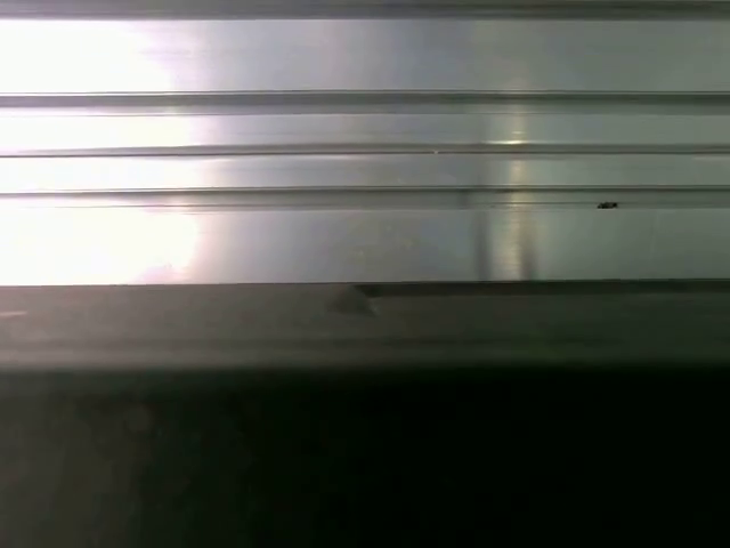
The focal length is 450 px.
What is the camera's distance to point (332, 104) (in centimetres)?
19.3

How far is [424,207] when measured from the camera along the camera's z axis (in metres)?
0.20

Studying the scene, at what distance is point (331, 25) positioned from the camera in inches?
7.41

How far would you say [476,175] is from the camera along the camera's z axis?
0.20 m

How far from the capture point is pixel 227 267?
201mm

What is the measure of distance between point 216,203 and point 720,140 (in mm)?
225

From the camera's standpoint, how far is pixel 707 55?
0.636ft

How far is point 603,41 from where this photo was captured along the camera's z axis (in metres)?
0.19

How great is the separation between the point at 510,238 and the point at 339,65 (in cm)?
10.6

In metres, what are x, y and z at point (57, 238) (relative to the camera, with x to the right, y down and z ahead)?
(-0.134, -0.018, 0.197)

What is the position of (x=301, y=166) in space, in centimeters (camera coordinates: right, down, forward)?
(-2.6, -4.9, 19.6)

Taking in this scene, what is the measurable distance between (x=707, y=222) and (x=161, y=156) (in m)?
0.25

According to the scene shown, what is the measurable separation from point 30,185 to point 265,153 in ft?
0.34

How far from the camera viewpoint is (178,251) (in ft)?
0.66

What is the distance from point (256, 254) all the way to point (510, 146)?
12.1cm

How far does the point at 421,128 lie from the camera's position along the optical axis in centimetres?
19.5

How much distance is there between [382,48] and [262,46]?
1.98 inches

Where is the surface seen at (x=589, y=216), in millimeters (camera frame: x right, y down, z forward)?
(103, -28, 204)
